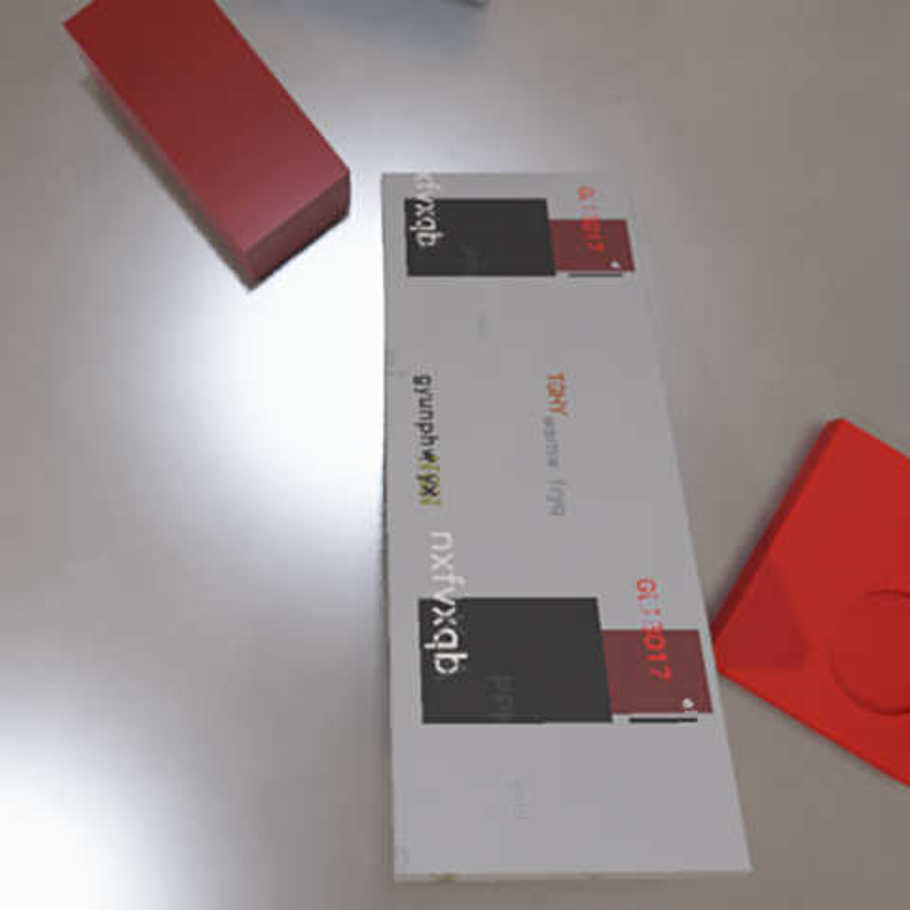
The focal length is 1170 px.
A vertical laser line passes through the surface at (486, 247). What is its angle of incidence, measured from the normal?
29 degrees
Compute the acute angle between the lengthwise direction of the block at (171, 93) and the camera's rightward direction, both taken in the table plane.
51 degrees
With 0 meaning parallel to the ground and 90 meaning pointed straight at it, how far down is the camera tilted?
83 degrees
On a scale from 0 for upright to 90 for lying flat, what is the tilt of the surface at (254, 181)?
90 degrees
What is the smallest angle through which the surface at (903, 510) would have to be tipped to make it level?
0 degrees
